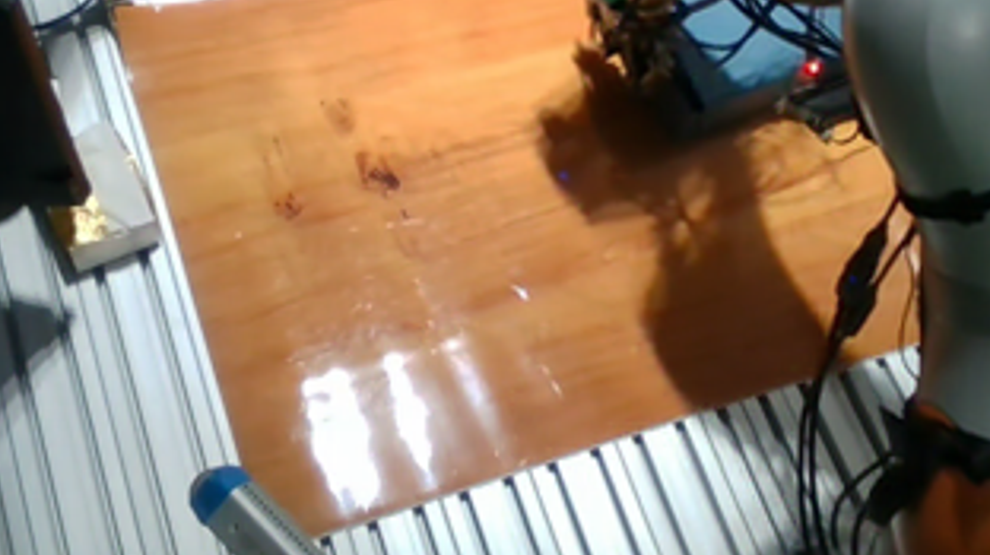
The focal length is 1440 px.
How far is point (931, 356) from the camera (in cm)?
97.6
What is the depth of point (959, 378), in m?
0.95
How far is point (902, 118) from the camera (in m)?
0.87
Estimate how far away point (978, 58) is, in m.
0.83
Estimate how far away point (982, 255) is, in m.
0.91
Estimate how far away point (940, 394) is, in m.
0.96
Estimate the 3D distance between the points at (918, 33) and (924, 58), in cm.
1.5
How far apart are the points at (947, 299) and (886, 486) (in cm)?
14.9
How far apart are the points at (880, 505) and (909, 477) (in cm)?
4.3
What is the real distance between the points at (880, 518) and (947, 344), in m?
0.14
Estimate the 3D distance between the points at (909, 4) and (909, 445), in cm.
32.2
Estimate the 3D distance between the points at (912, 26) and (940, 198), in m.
0.12
